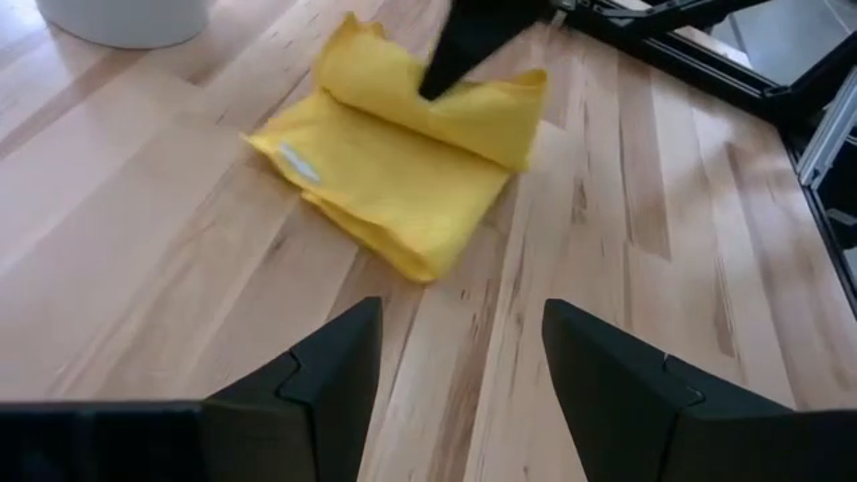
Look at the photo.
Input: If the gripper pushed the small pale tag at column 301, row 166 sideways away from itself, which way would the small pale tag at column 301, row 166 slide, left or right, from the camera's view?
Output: Left.
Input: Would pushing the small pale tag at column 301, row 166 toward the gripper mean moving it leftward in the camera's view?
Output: No.
